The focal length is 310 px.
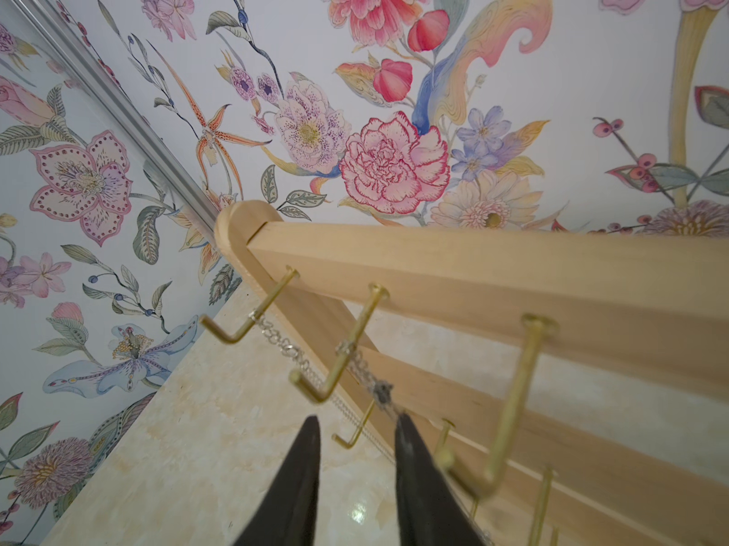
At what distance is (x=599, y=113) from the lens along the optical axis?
0.26 m

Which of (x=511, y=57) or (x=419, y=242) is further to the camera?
(x=511, y=57)

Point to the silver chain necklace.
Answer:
[361, 362]

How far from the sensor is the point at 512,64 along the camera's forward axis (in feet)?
0.86

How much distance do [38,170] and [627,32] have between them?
72.6cm

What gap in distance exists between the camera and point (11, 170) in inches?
16.68

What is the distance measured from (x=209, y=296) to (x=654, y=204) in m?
0.74

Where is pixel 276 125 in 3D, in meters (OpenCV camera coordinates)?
(-0.123, -0.192, 0.415)

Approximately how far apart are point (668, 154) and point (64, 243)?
2.533 ft

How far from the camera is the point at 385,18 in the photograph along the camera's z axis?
0.27 m

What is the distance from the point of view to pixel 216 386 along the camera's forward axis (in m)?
0.49

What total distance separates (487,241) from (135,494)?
0.56 metres

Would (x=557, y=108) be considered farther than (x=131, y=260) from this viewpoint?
No

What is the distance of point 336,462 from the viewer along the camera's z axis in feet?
1.09

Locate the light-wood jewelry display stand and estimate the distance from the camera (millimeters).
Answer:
[496,264], 64 millimeters

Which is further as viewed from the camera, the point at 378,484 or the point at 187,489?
the point at 187,489

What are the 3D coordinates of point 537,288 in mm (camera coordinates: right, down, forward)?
(32, 3, 58)

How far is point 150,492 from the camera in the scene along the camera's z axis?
1.341ft

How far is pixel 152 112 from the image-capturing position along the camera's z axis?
19.96 inches
